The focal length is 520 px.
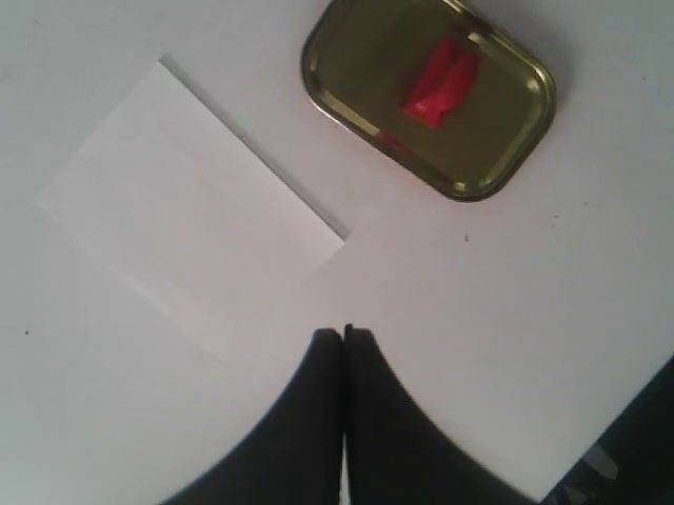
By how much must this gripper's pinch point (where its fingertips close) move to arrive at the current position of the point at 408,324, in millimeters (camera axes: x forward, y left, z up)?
(193, -42, -26)

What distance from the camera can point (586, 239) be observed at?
304mm

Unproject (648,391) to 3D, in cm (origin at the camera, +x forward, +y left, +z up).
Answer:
(32.6, -19.5, -10.2)

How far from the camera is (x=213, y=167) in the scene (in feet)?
0.95

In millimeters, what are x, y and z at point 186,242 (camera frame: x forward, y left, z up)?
(299, 86, -8)

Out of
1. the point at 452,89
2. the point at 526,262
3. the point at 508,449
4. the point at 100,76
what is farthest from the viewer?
the point at 508,449

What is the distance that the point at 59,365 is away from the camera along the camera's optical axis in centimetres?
31.2

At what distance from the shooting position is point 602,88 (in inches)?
11.31

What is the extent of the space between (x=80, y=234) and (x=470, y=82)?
0.746 feet

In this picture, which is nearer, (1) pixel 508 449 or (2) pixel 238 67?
(2) pixel 238 67

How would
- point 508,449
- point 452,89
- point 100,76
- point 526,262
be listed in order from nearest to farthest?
point 452,89 < point 100,76 < point 526,262 < point 508,449

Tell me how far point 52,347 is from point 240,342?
0.11 meters

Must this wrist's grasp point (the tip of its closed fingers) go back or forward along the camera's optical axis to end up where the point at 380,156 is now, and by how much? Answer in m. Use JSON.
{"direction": "forward", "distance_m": 0.172}

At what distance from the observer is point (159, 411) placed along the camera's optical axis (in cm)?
32.0

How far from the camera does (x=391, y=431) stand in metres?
0.08

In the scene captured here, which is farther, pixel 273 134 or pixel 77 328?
pixel 77 328

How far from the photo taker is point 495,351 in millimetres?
317

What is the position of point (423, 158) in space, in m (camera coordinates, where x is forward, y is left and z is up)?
(0.291, -0.050, 0.040)

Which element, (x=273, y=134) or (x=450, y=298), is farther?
(x=450, y=298)

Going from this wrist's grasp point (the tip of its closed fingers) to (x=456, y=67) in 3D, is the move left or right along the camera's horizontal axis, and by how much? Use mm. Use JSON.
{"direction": "right", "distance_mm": 57}

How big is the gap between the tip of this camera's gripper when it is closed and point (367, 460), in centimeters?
5.1

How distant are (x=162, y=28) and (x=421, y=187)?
0.16 m

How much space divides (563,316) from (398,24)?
0.19 meters

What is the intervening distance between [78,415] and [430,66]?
289mm

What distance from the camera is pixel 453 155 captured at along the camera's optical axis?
29.1 centimetres

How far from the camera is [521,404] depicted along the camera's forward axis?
32.4cm

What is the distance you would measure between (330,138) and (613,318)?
0.20 metres
